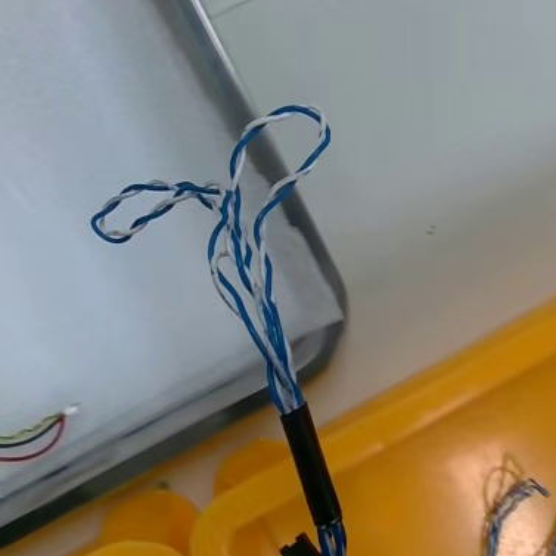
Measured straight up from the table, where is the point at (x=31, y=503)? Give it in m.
0.020

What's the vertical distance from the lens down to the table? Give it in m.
0.291

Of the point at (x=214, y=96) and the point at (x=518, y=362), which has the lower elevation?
point at (x=214, y=96)

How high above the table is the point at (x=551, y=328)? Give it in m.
0.065

